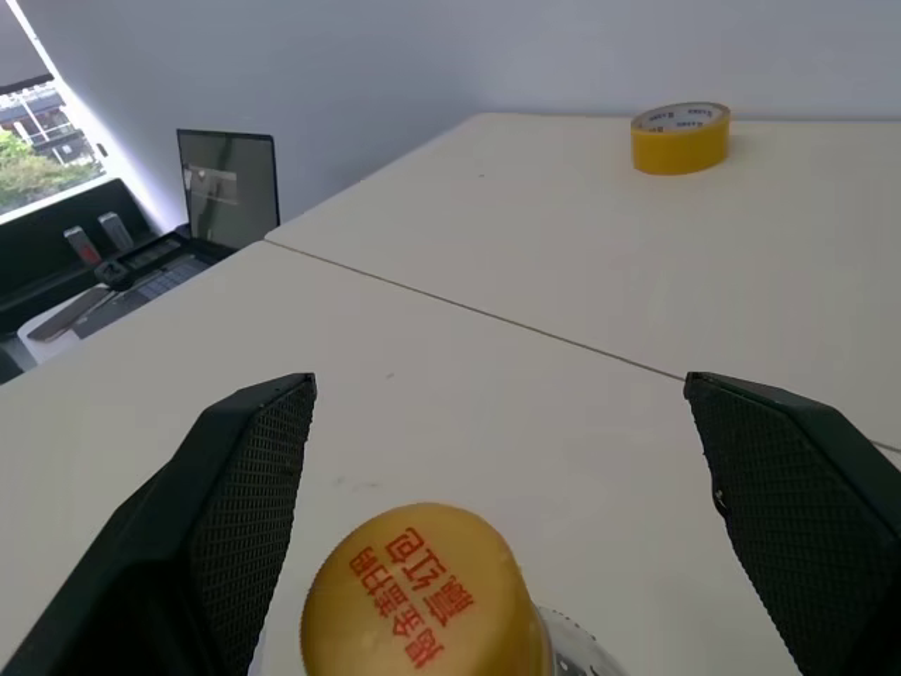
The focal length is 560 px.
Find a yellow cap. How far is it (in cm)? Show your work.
Position in the image: (423, 590)
Edge pixels: (310, 589), (525, 589)
Size in the image = 525 - 310 = 215 px
Actual size: about 3.0 cm
Depth = focal length * actual size / size in the image = 560 * 3.0 / 215 = 7.8 cm
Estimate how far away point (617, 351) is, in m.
0.33
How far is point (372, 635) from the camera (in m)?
0.07
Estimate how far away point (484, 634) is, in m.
0.07
